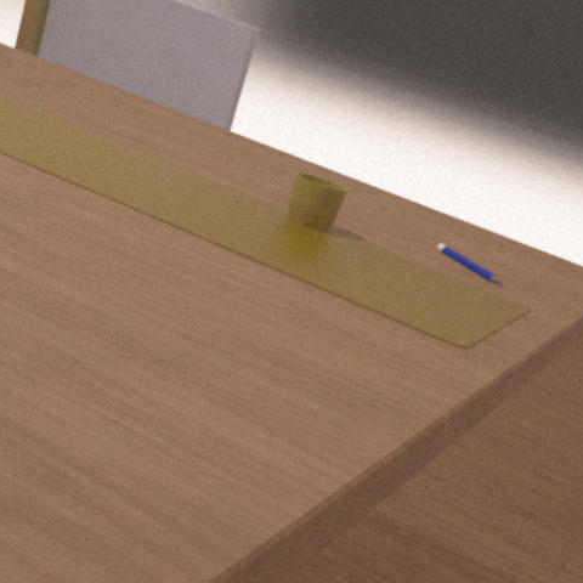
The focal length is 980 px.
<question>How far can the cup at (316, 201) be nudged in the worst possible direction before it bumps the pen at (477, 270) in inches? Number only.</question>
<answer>5.0</answer>
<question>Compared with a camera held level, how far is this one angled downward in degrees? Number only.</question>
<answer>15</answer>
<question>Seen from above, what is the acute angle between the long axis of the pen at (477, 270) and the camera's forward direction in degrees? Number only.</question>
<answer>31</answer>
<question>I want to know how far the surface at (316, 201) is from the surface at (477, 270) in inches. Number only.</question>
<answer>6.5</answer>
